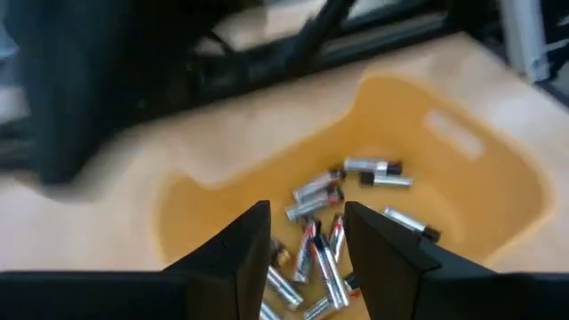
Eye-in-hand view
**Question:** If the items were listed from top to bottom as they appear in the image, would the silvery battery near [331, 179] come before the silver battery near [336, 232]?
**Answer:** Yes.

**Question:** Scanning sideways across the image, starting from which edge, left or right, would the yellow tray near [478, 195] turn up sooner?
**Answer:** Right.

